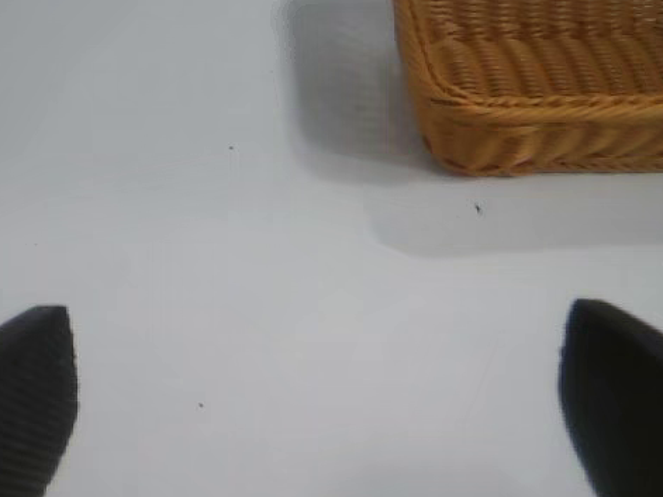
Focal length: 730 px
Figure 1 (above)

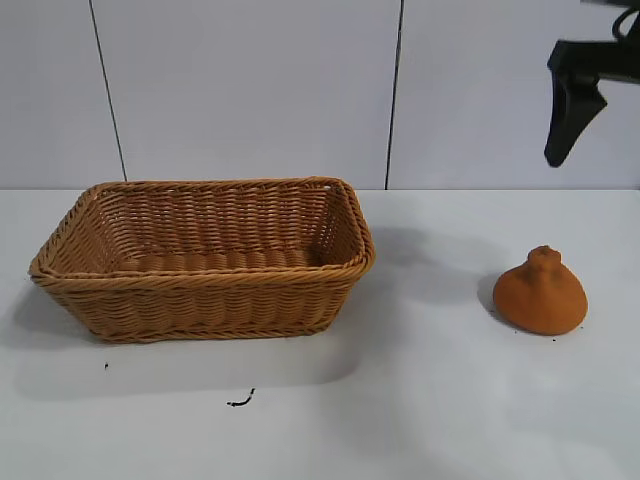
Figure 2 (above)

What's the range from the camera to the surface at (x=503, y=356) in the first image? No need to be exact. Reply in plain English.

About 407 mm.

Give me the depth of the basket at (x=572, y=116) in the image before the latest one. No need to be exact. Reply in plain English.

Maybe 400 mm.

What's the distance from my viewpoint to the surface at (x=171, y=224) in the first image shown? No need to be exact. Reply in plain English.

I'd estimate 442 mm.

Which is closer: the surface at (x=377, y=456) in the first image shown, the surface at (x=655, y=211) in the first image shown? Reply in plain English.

That's the surface at (x=377, y=456) in the first image shown.

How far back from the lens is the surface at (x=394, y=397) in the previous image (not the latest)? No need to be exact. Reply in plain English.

Depth: 388 mm.

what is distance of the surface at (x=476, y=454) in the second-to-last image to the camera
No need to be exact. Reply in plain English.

That's 375 mm.

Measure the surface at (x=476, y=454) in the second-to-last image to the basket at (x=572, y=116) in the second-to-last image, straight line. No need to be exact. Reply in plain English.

It comes to 188 mm.

